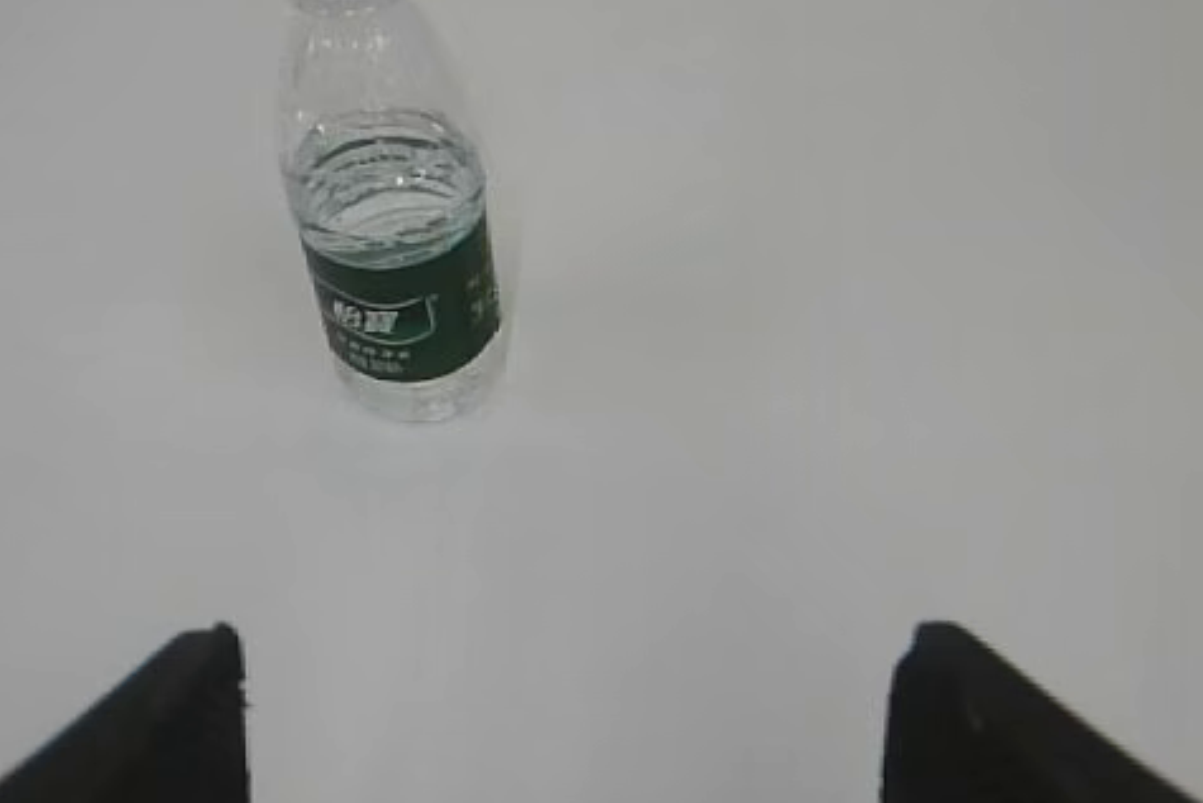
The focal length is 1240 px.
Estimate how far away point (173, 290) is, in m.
0.460
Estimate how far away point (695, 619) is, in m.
0.377
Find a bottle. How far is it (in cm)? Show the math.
Pixel: (378, 155)
Opposite edges: (286, 181), (469, 131)
Size in pixels = sqrt((469 - 286)^2 + (181 - 131)^2) = 190 px
Actual size ≈ 5.5 cm
Distance from the camera = focal length * actual size / size in pixels = 1240 * 5.5 / 190 = 35.9 cm
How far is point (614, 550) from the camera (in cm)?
39.2
